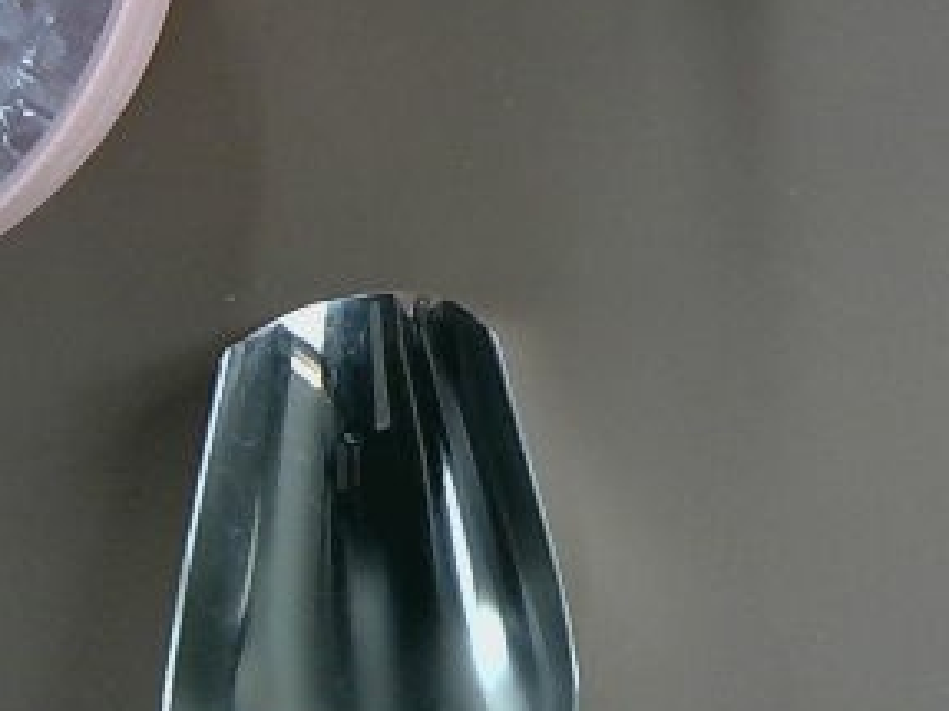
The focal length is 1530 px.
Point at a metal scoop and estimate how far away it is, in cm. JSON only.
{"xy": [371, 646], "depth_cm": 36.7}
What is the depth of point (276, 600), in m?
0.37
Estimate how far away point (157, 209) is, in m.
0.41
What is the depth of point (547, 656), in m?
0.36
